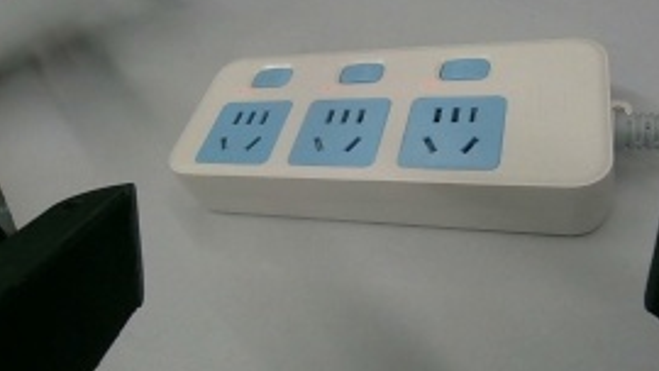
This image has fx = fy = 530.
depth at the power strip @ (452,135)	18.2 cm.
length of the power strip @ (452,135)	16.3 cm.
